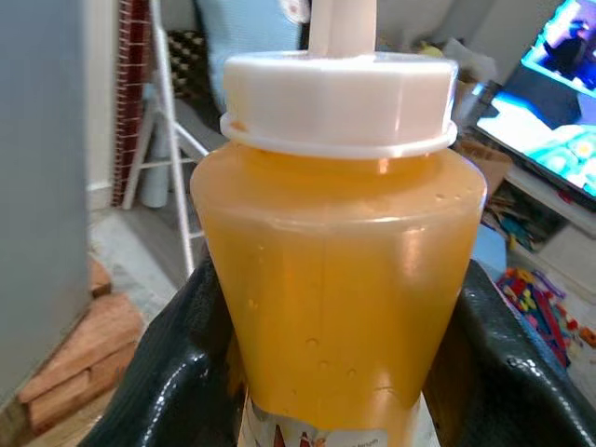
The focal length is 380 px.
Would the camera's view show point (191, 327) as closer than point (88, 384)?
Yes

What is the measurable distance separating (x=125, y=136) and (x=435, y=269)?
3.529ft

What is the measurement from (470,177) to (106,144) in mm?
1108

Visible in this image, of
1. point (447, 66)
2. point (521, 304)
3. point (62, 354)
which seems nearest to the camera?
point (447, 66)

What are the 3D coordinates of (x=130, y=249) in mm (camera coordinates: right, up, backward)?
(-471, -83, -1060)

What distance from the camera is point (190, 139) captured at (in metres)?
0.843

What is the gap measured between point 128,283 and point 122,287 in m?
0.019

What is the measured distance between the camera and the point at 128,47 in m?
0.868

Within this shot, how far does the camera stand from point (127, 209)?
45.43 inches

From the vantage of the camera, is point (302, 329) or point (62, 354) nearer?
point (302, 329)

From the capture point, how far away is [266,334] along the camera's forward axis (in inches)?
2.40

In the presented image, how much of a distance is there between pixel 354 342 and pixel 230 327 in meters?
0.021

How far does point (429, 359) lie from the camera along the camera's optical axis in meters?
0.067

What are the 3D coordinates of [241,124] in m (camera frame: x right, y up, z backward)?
(-0.009, 0.016, -0.061)

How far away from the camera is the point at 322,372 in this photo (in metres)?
0.063

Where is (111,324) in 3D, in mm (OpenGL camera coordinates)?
(-350, -197, -704)

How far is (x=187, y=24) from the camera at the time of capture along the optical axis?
2.735 feet

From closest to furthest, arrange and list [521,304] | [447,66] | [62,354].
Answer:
[447,66] → [62,354] → [521,304]

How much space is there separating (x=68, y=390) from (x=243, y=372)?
776mm

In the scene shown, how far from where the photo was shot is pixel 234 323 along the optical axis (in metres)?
0.064

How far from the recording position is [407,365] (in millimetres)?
64

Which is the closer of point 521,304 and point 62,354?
point 62,354
